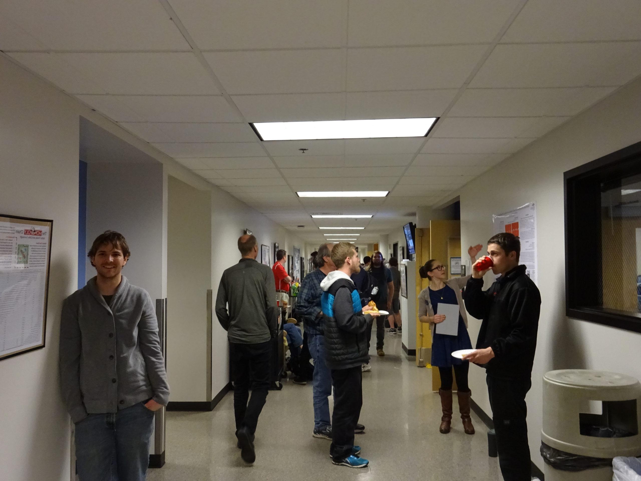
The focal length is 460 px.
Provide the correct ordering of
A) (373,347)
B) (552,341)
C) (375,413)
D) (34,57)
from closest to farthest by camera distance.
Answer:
1. (34,57)
2. (552,341)
3. (375,413)
4. (373,347)

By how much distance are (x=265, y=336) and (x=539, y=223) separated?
219cm

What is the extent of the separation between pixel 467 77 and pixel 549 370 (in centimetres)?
209

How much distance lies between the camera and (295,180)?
4.98 metres

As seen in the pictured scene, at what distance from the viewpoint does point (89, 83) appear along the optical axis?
88.2 inches

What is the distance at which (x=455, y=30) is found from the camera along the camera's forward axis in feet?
5.70

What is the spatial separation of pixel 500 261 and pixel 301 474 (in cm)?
206

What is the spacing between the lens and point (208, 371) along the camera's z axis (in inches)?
196

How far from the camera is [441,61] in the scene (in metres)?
2.00

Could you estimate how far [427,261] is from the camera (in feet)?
15.4

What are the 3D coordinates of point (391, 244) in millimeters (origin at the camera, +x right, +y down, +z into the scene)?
(2032, 111, 13289)

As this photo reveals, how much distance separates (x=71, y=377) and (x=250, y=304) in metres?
1.56

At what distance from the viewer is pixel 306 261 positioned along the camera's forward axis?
70.3 feet

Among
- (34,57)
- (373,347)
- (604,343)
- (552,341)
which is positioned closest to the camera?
(34,57)

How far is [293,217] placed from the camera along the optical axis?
916 cm

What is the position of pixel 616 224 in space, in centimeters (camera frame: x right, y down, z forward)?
(166, -9, 261)

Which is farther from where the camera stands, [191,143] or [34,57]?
[191,143]

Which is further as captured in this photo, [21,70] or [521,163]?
[521,163]

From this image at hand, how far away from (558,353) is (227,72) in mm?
2626

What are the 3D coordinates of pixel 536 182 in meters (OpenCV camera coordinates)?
(1.55, -0.41, 3.32)

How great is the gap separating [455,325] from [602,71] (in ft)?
8.44

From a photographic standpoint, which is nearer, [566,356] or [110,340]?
[110,340]

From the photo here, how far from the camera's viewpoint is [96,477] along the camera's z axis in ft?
7.37
